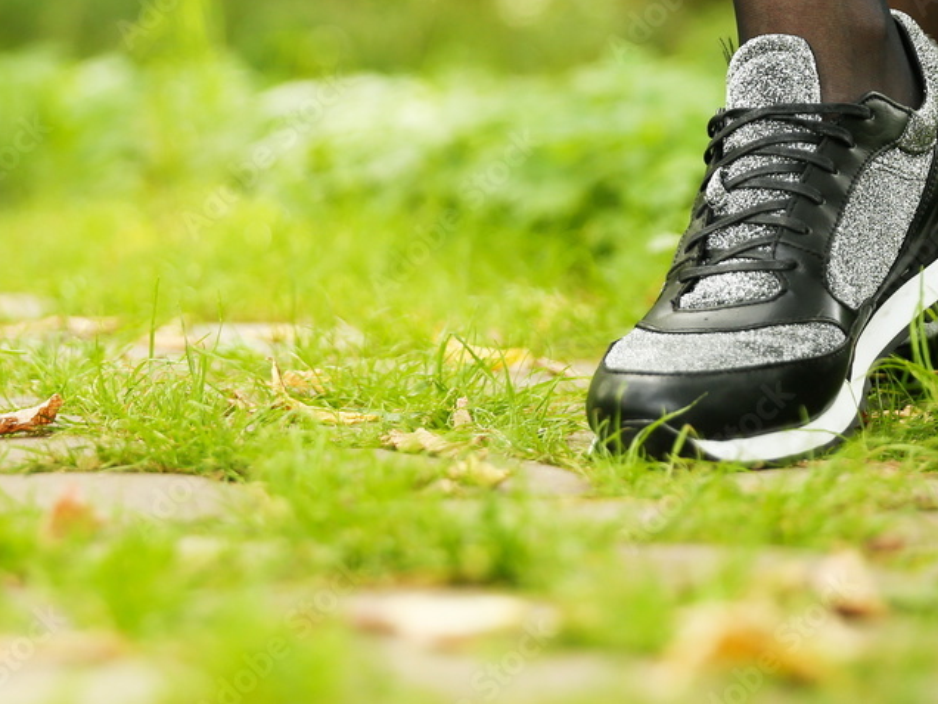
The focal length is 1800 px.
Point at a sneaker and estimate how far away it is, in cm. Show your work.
Pixel: (800, 263)
Edges: (662, 453), (937, 50)
Span in the image = √((937 - 662)² + (453 - 50)²) = 488 px
Real span ≈ 20.2 cm
Distance = focal length · real span / span in the image = 1800 · 20.2 / 488 = 74.5 cm
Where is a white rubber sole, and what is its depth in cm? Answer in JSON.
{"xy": [876, 344], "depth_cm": 76.6}
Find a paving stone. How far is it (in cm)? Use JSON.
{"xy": [114, 492], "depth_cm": 67.8}
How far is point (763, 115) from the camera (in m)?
0.759
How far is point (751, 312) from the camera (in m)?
0.721
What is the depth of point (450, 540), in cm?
59.1
